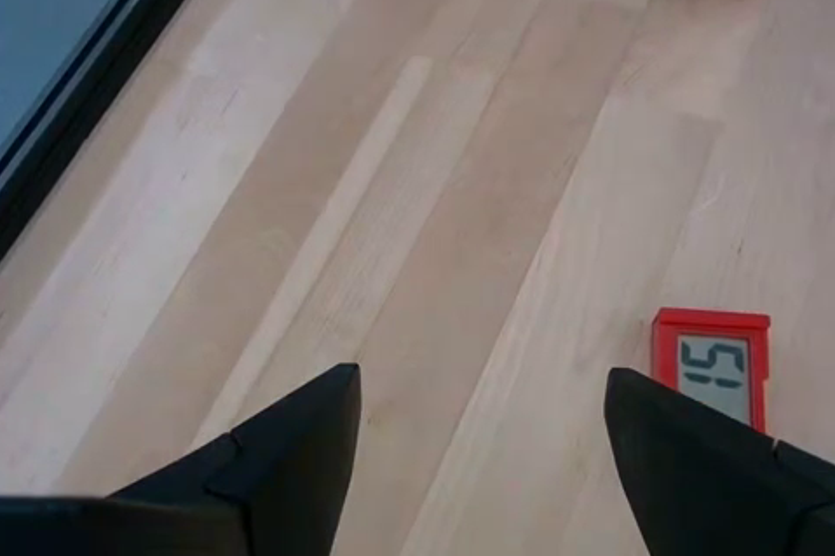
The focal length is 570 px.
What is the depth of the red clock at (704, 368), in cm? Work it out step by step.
Real size ≈ 3.6 cm
Edge pixels: (653, 365), (768, 373)
Size in the image = √((768 - 653)² + (373 - 365)²) = 115 px
Distance = focal length × real size / size in the image = 570 × 3.6 / 115 = 17.8 cm
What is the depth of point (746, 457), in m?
0.069
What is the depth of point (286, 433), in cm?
7.5
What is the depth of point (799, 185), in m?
0.212
